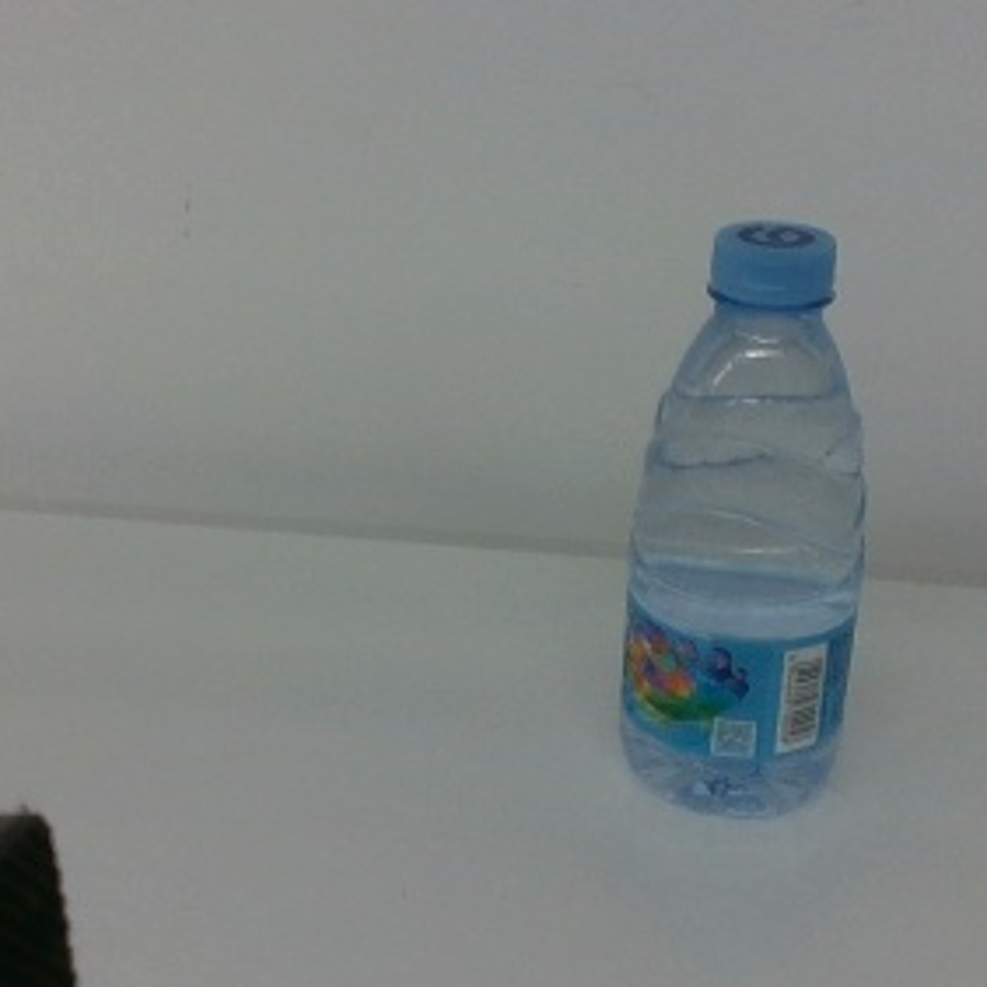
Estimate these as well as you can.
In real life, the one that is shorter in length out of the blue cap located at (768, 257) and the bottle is the blue cap.
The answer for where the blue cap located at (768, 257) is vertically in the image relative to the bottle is up.
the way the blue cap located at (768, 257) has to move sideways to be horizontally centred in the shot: left.
